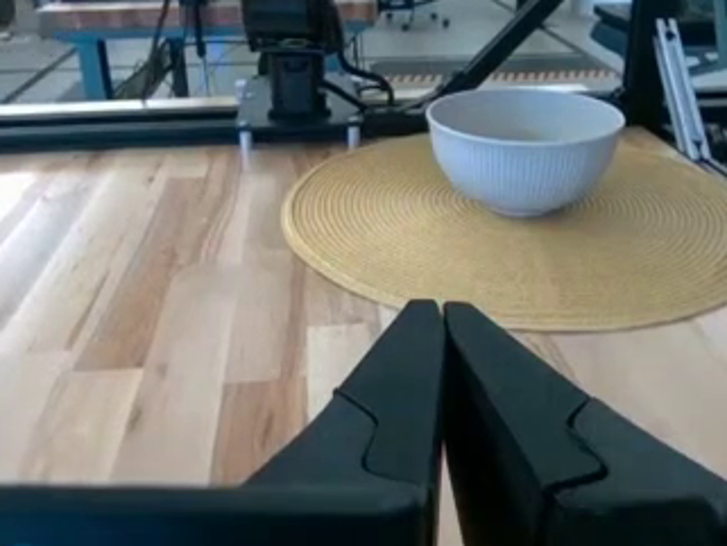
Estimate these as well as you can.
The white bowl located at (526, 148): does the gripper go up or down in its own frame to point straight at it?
Down.
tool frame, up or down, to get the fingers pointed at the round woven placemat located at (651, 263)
Down.
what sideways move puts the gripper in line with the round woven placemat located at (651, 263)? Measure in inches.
Right by 6.8 inches.
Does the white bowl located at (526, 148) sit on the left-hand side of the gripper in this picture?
No.
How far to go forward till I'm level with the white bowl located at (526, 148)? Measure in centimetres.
40.2 centimetres.
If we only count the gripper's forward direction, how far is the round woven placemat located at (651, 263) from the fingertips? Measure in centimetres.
36.9 centimetres.
